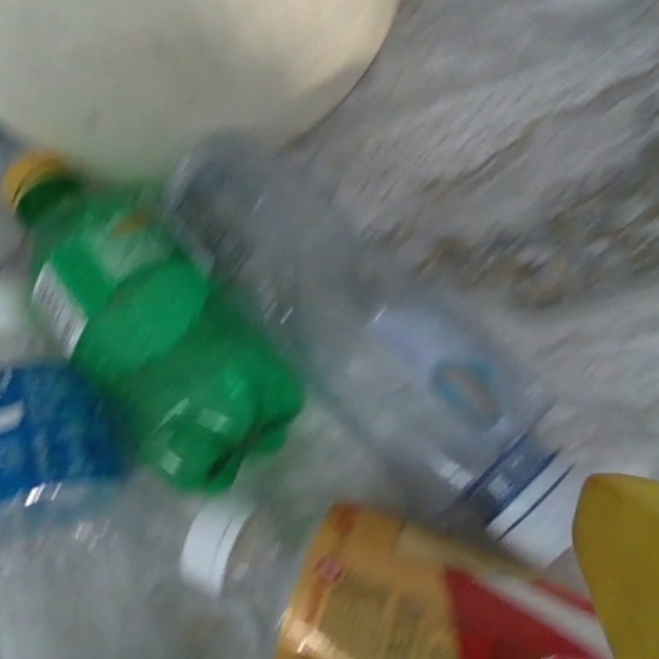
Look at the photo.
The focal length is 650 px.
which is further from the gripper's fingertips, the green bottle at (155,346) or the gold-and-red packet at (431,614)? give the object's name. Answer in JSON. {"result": "green bottle"}
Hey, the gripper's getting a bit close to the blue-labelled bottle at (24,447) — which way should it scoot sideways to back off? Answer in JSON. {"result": "right"}
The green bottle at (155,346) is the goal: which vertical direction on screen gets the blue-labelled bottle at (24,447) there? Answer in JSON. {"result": "up"}
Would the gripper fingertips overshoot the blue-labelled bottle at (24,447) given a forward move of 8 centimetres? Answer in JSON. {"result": false}
